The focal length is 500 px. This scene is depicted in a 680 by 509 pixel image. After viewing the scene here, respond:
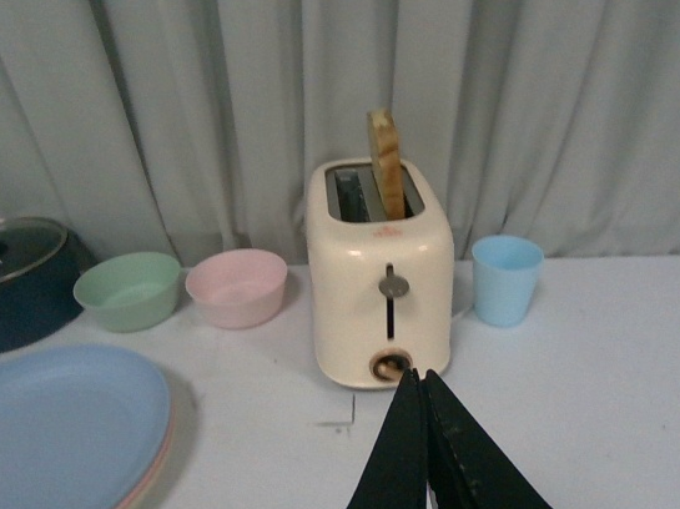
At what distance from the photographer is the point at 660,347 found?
0.511m

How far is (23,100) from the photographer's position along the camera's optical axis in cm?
54.0

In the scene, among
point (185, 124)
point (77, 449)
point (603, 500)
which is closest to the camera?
point (603, 500)

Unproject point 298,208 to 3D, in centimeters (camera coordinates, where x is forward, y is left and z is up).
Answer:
(62.2, 5.1, 5.6)

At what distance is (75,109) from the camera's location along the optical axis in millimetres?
550

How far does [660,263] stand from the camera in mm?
646

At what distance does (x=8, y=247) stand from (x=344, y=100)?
0.414 meters

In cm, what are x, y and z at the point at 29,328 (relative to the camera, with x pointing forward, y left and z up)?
(56.2, 34.7, -8.3)

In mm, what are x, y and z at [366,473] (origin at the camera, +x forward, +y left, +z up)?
(69, -4, -31)

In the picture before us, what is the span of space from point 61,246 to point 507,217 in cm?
53.5

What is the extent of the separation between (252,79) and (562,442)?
46.1 centimetres

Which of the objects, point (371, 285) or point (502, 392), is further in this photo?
point (502, 392)

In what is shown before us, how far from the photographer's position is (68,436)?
443 mm

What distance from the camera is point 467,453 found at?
0.072 m

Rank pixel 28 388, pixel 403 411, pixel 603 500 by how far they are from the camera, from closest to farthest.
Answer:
pixel 403 411 < pixel 603 500 < pixel 28 388

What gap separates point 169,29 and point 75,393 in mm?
367

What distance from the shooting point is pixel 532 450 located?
1.347 feet

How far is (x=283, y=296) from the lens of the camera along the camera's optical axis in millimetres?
620

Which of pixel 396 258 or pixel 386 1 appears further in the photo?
pixel 386 1

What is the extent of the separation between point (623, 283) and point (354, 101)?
0.405m

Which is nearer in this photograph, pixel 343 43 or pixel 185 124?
pixel 343 43

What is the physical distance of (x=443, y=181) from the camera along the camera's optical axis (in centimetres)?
56.8

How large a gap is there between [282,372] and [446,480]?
44.6 cm
